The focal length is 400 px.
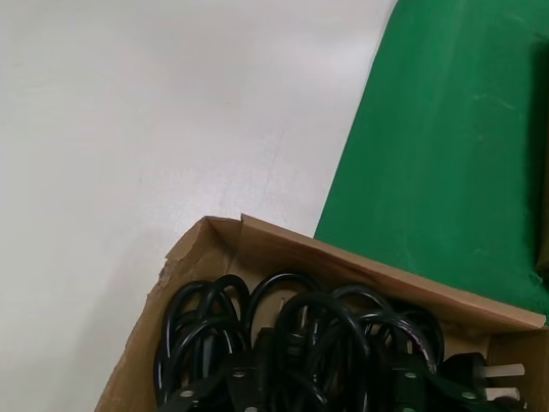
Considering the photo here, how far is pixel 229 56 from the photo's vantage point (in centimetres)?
32.8

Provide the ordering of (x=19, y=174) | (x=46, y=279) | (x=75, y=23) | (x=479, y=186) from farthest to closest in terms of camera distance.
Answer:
(x=75, y=23), (x=479, y=186), (x=19, y=174), (x=46, y=279)

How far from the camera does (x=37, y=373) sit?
0.233 m

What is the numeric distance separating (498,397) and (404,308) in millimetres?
64

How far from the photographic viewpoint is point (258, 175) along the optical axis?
0.292 meters

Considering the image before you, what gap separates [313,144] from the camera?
0.305 meters

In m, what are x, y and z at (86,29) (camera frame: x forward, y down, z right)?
(0.323, -0.141, -0.150)

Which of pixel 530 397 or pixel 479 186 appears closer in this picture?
pixel 530 397

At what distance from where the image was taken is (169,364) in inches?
7.97

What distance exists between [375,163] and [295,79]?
0.097 m

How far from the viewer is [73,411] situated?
0.747 feet

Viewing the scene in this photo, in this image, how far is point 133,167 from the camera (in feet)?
0.933

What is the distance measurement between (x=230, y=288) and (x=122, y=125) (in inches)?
5.83

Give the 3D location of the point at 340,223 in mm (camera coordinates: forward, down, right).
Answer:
(277, 12, 46)

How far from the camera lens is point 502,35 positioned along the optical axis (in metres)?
0.362

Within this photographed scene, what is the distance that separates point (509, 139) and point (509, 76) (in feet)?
0.226

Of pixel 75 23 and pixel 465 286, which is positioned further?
pixel 75 23

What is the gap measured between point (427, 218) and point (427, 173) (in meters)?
0.037

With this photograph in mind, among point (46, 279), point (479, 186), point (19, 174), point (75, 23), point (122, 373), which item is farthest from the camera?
point (75, 23)

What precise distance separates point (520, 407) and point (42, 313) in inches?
10.74

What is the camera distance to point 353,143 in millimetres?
305

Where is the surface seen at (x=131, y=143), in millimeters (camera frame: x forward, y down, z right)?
(291, -45, -102)
